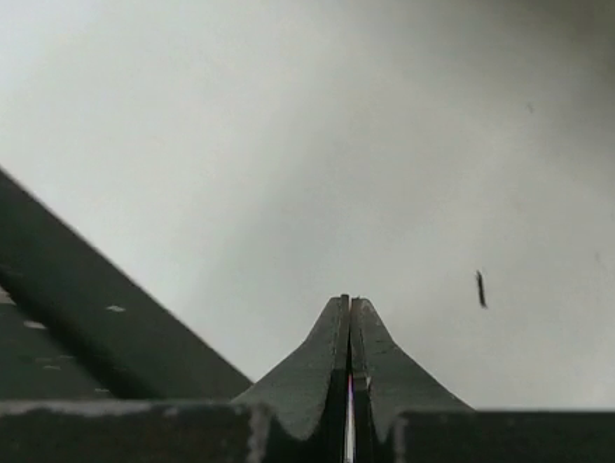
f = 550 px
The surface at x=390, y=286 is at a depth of 23.6 cm.
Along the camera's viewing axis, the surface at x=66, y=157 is 27.0 cm out.
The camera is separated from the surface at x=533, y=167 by 24.2 cm.
